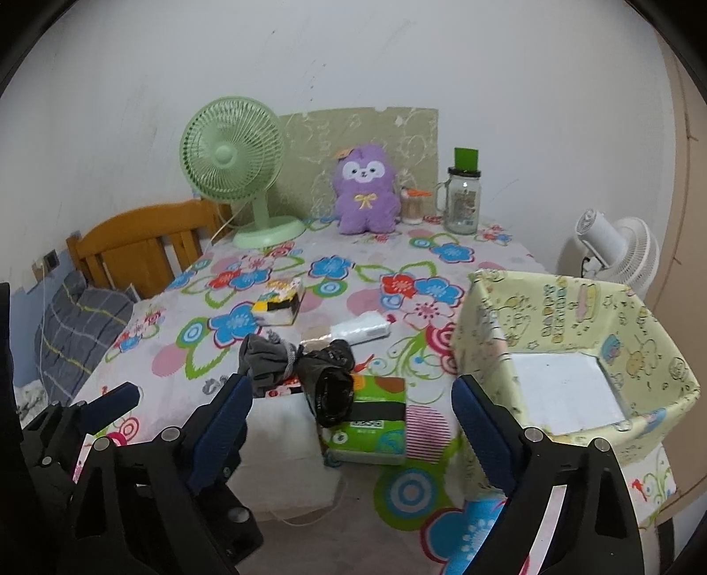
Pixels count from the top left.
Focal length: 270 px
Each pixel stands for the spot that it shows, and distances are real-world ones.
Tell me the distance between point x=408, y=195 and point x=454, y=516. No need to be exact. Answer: 58 centimetres
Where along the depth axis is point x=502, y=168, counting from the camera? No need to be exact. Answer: 56 centimetres
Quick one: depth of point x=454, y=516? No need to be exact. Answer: 13 centimetres
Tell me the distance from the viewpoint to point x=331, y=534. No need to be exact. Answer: 13 centimetres
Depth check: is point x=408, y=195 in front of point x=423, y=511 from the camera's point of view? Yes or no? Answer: No
